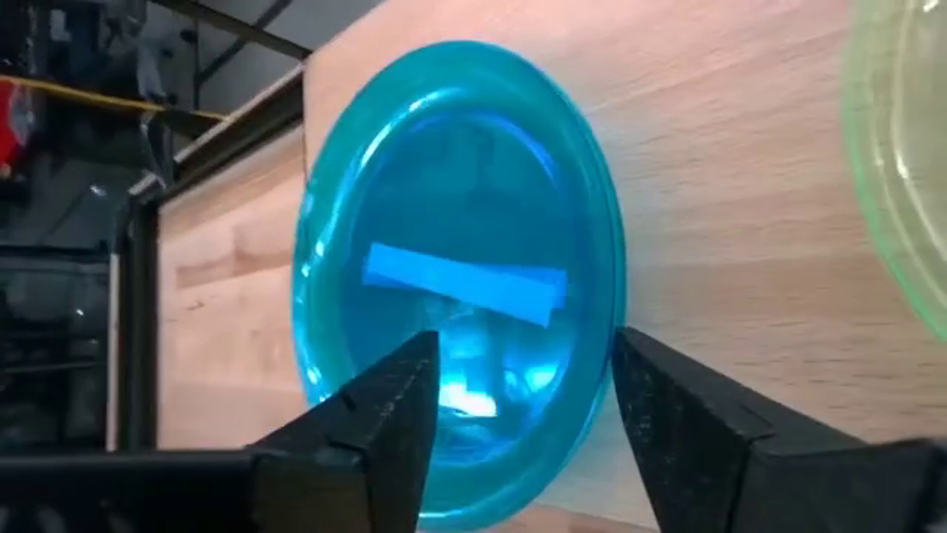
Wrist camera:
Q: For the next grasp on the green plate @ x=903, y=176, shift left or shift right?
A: Right.
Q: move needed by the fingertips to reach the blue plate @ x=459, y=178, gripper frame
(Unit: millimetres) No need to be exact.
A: Left: 19 mm, up: 26 mm, forward: 72 mm.
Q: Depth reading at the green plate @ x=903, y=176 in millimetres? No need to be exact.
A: Approx. 96 mm.
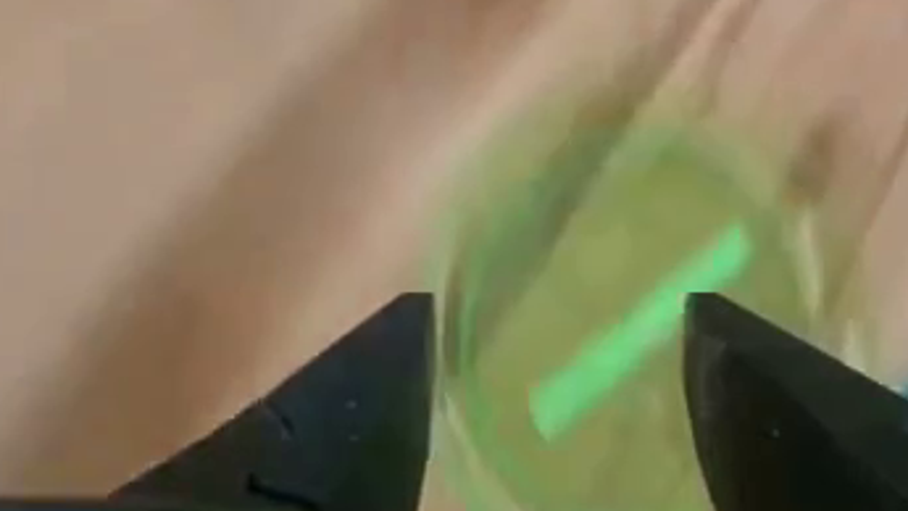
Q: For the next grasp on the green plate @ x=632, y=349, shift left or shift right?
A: Right.
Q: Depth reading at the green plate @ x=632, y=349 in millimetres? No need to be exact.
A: Approx. 262 mm.
